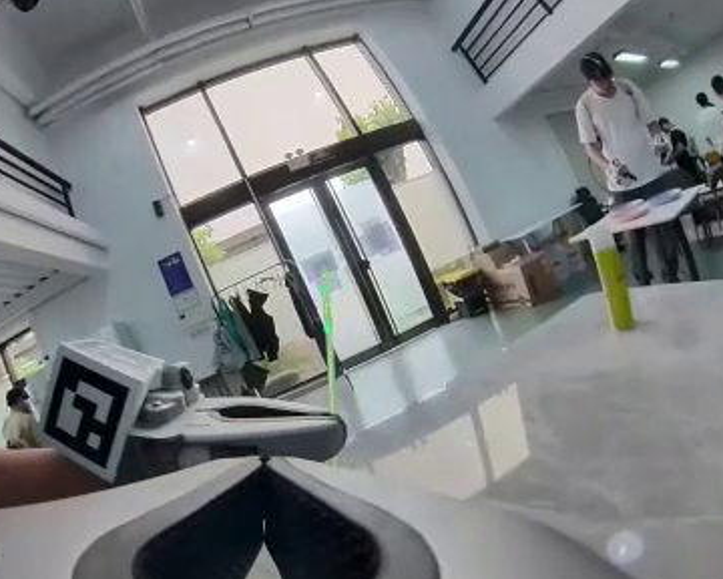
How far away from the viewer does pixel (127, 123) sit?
2.86 m.

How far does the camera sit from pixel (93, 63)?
2.50 m.

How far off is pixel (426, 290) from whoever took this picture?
4.04 m.

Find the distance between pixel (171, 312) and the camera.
2.85 m.

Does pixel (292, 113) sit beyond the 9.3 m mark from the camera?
No.

